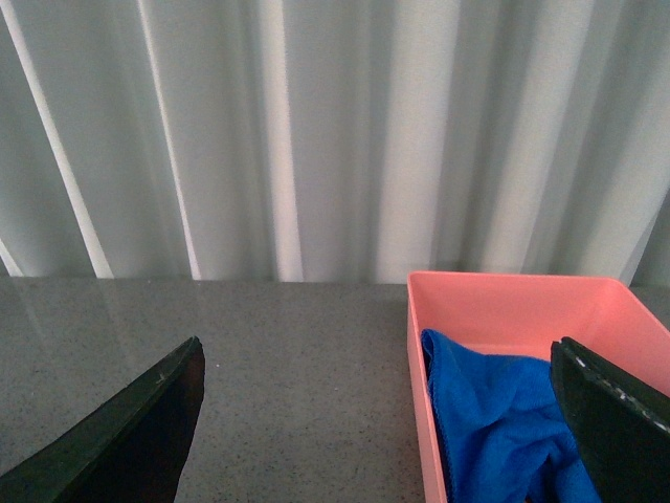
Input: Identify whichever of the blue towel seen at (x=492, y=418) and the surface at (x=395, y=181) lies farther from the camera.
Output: The surface at (x=395, y=181)
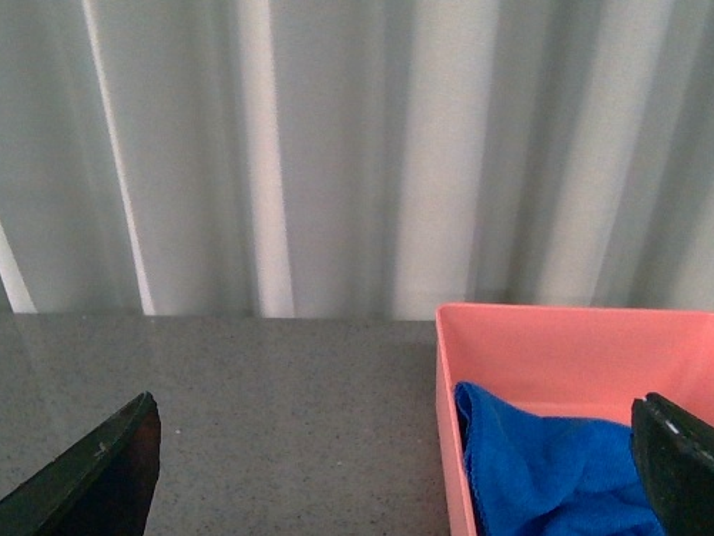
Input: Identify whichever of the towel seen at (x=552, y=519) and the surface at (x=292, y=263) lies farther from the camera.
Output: The surface at (x=292, y=263)
